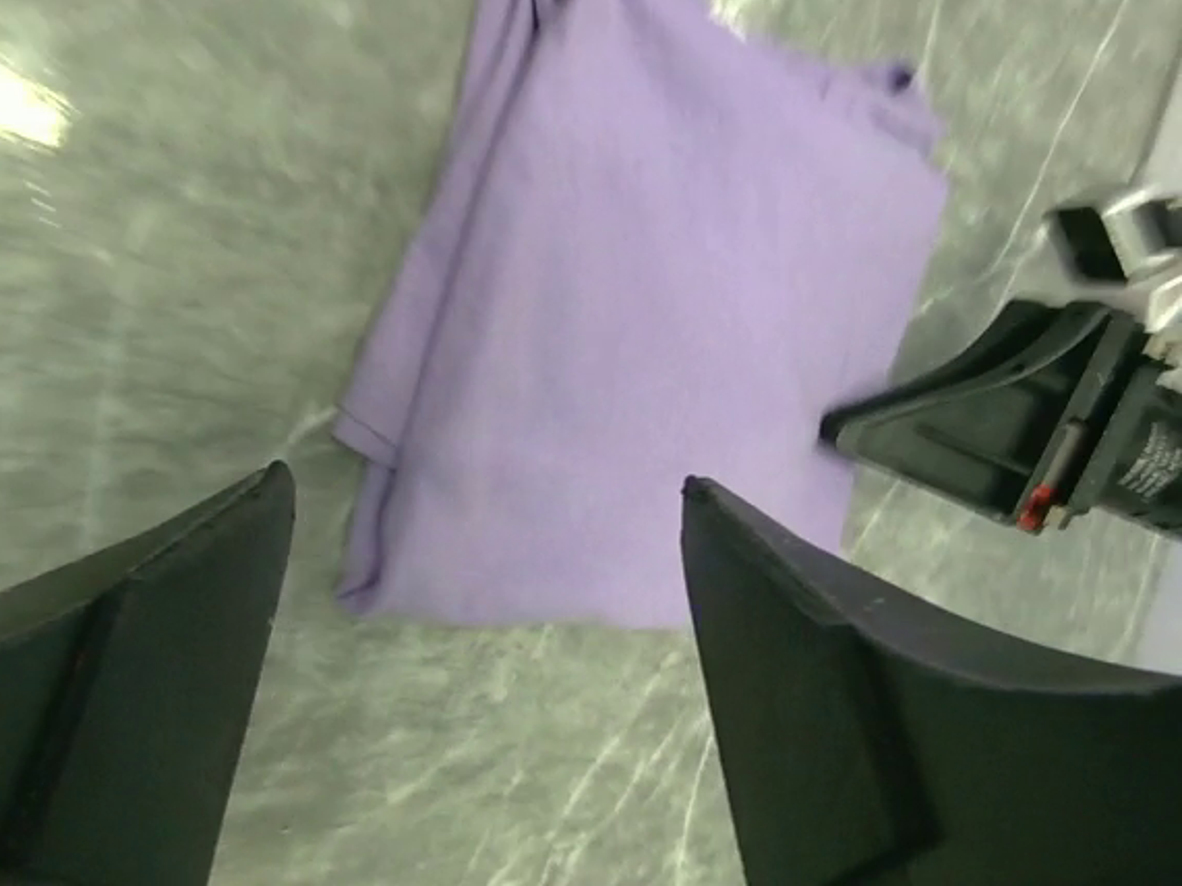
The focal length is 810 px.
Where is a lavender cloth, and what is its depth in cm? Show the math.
Position in the image: (669, 253)
Endpoints: (548, 619), (726, 30)
Size in pixels = √((726 − 548)² + (619 − 30)²) = 615 px
Real size ≈ 22.3 cm
Distance = focal length × real size / size in pixels = 810 × 22.3 / 615 = 29.4 cm
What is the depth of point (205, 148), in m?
0.224
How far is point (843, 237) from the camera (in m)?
0.341
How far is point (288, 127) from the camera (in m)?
0.235
